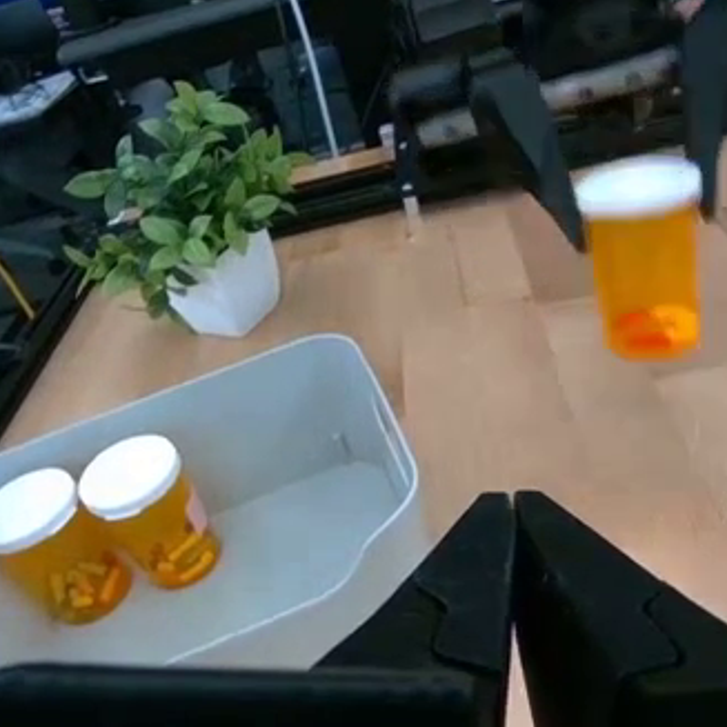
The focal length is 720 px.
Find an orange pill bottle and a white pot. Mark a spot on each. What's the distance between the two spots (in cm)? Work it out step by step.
Orange pill bottle: pixel (136, 492), depth ~ 32.1 cm
White pot: pixel (230, 301), depth ~ 49.6 cm
Offset across the image ~ 11.0 cm
Depth offset = 49.6 - 32.1 = 17.5 cm
Distance = sqrt(offset across the image**2 + depth offset**2) = sqrt(11.0**2 + 17.5**2) = 20.7 cm
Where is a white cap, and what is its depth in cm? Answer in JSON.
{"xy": [27, 512], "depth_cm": 32.0}
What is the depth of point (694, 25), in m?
0.276
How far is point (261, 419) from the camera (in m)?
0.354
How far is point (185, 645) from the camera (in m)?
0.322
